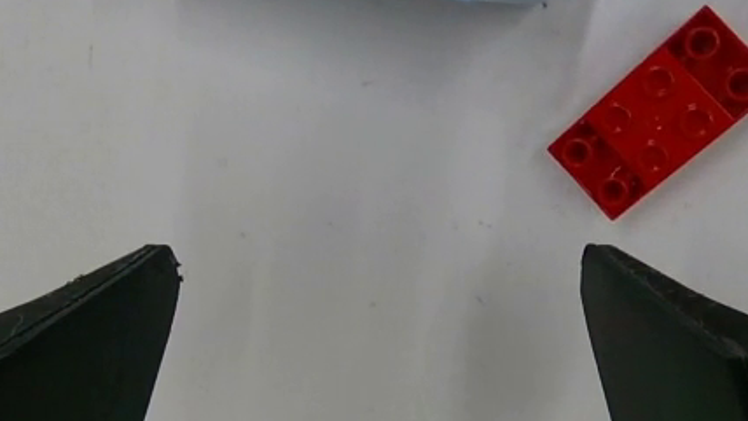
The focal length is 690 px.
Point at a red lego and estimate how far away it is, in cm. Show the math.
Position in the image: (703, 79)
Opposite edges: (584, 188), (745, 43)
Size in the image = sqrt((745 - 584)**2 + (188 - 43)**2) = 217 px
Actual size ~ 6.2 cm
Depth = focal length * actual size / size in the image = 690 * 6.2 / 217 = 19.7 cm
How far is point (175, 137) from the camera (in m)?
0.31
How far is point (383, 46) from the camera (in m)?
0.26
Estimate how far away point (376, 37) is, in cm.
25.7
